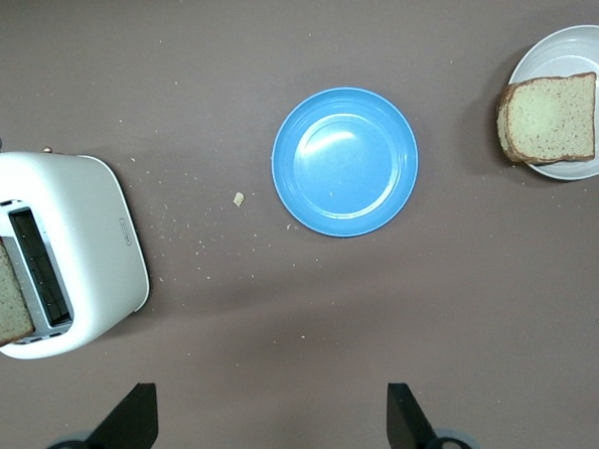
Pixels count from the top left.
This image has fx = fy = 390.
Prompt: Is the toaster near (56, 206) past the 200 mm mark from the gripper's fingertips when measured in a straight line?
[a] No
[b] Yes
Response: [b]

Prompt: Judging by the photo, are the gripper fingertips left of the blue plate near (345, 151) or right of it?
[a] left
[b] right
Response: [a]

